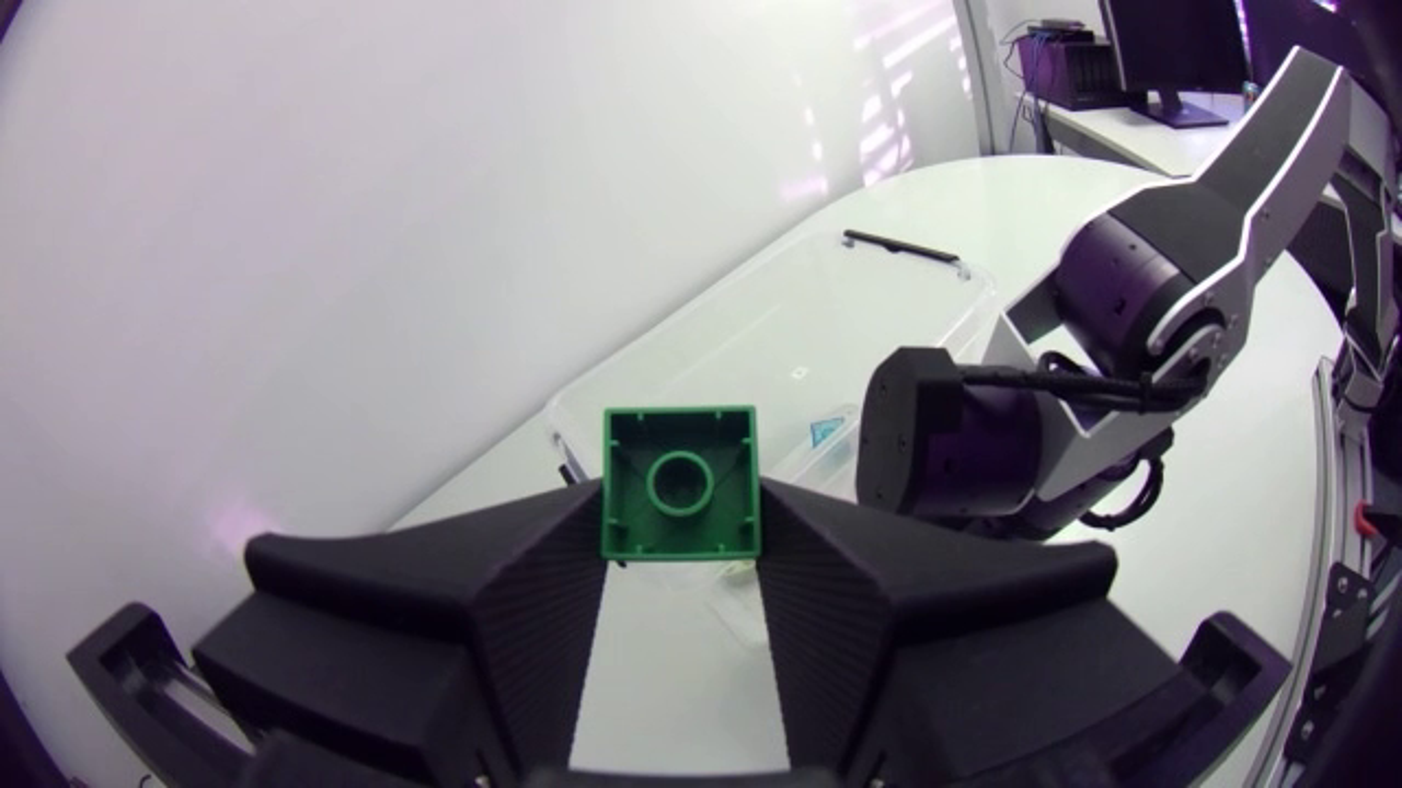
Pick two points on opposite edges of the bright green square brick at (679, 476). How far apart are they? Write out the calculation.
True size ≈ 3.4 cm
Edge pixels: (677, 407), (682, 560)
Size in the image = √((682 − 677)² + (560 − 407)²) = 153 px
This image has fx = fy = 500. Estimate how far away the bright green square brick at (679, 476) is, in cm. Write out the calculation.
Distance from the camera = focal length × true size / size in the image = 500 × 3.4 / 153 = 11.1 cm
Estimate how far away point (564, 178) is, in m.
0.604
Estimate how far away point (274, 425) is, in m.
0.458
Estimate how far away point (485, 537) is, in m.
0.061
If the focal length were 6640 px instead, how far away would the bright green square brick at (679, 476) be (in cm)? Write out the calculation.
Distance from the camera = focal length × true size / size in the image = 6640 × 3.4 / 153 = 147.6 cm
